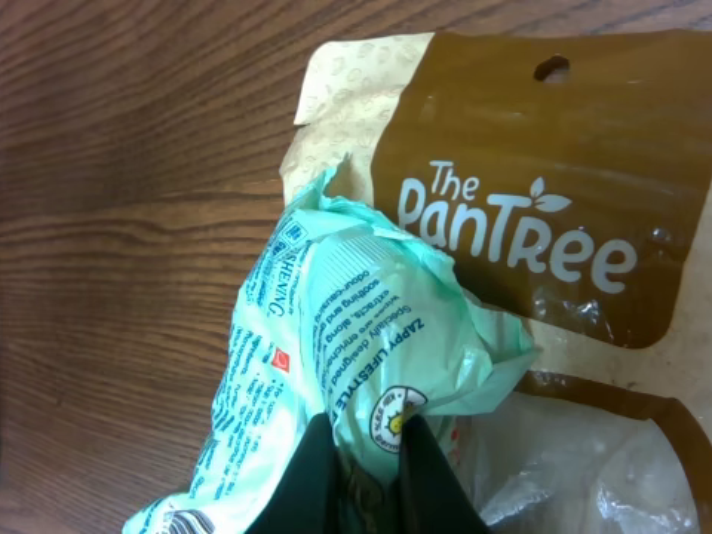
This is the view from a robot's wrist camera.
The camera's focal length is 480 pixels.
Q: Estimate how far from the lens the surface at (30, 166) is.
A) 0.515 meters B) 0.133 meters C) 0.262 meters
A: C
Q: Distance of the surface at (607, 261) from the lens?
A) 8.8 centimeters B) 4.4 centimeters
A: A
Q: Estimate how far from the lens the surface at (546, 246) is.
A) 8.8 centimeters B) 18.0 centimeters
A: A
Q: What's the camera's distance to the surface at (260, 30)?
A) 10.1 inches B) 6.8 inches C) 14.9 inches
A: B
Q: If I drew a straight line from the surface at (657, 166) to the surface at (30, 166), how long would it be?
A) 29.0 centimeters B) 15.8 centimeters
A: A
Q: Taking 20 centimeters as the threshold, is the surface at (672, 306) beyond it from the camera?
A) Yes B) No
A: B
